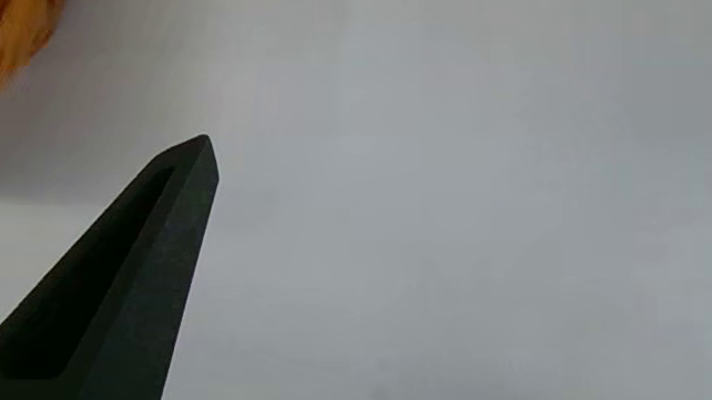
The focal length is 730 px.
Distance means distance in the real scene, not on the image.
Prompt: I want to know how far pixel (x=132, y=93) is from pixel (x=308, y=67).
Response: 0.087 metres

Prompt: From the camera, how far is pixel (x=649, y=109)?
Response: 0.382 metres

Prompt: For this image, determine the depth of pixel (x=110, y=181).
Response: 0.342 metres

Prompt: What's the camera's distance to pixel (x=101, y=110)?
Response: 0.344 metres

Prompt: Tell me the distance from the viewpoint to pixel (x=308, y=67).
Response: 0.356 metres

